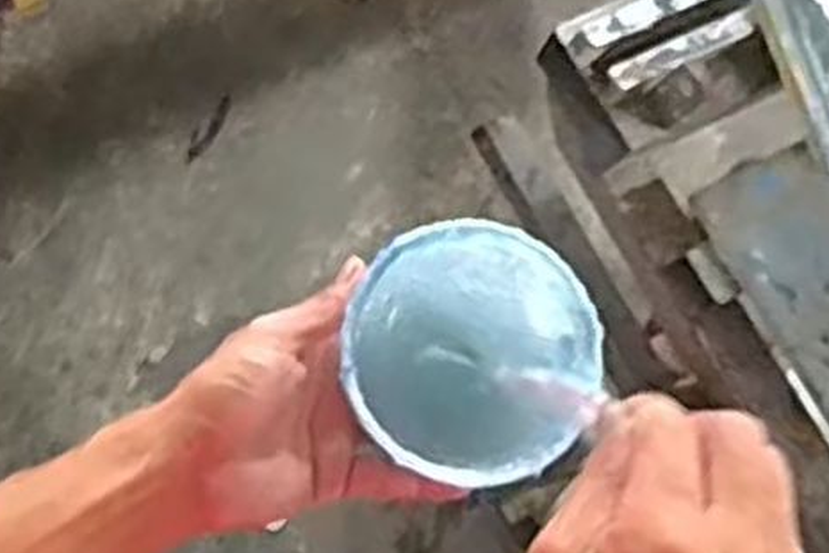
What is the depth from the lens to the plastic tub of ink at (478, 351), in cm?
56.4
